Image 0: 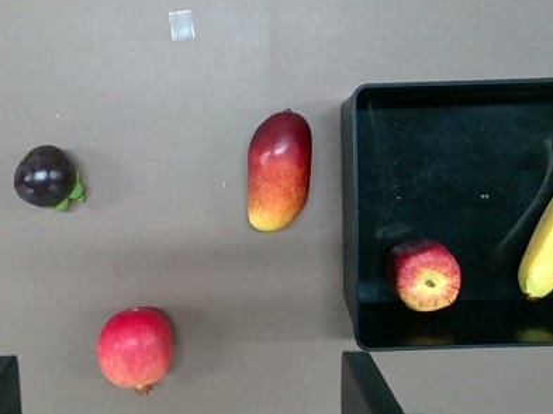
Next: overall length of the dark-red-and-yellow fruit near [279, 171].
4.6 in
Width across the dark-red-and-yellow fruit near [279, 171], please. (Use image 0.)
2.4 in
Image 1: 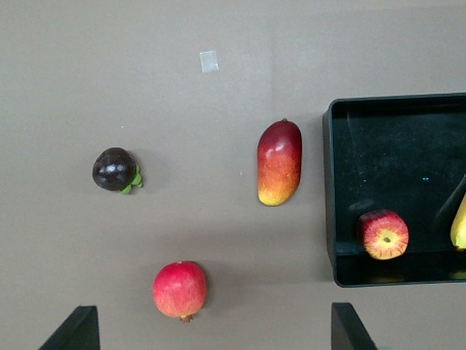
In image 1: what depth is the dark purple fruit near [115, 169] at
21.6 in
